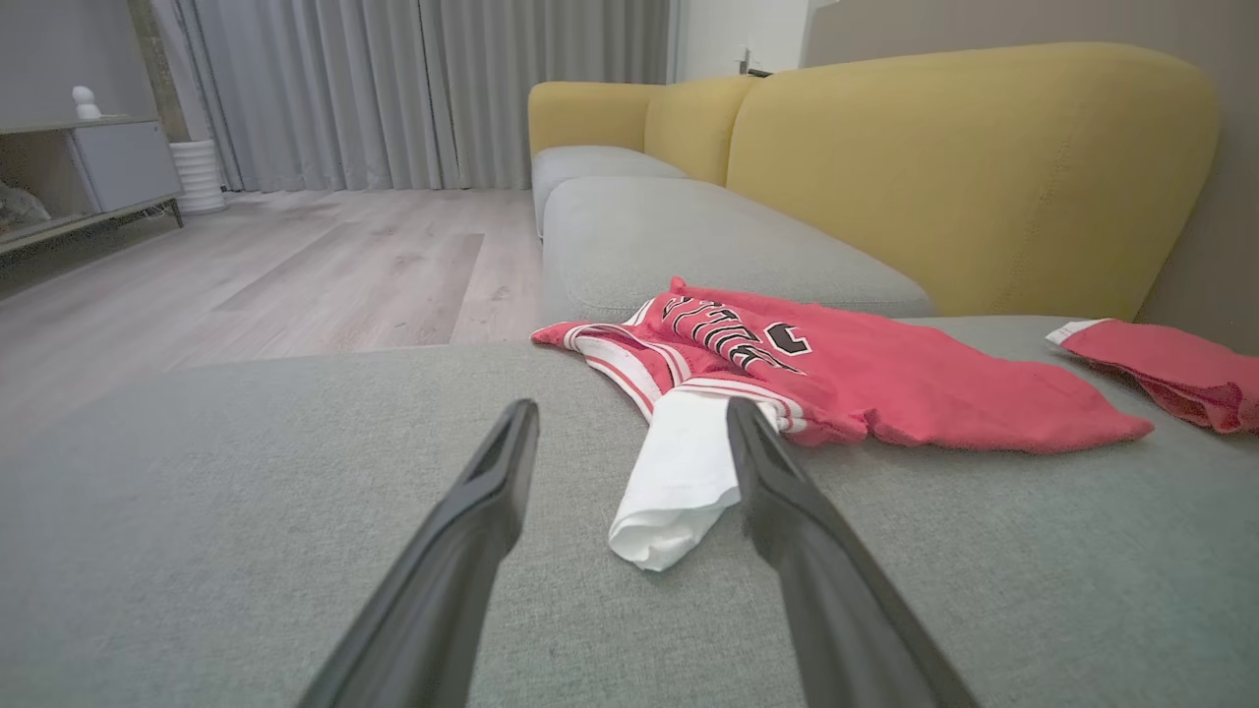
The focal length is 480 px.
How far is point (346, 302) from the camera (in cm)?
143.4
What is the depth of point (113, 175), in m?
1.771
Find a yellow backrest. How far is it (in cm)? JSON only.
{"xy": [1003, 165], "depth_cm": 64.6}
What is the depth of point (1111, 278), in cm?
66.7
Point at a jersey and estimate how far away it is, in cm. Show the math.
Pixel: (859, 375)
Opposite edges: (543, 329), (1152, 428)
Span in pixels = sqrt((1152 - 543)**2 + (428 - 329)**2) = 617 px
Real span ~ 42.7 cm
Depth = focal length * real span / span in pixels = 480 * 42.7 / 617 = 33.2 cm
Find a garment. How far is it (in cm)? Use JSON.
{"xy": [1138, 347], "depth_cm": 36.3}
